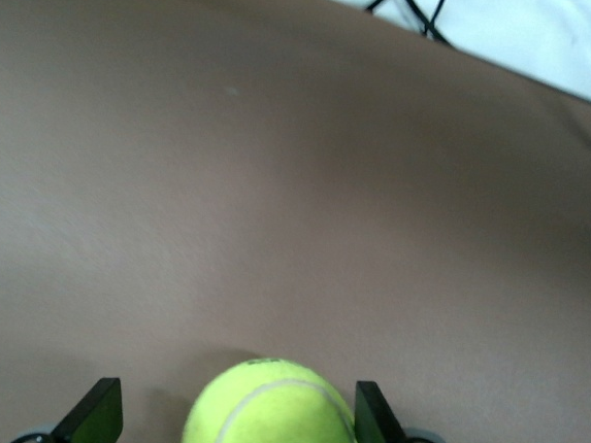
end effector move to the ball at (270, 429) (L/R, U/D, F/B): Right: 1.2 centimetres, down: 0.0 centimetres and back: 2.7 centimetres
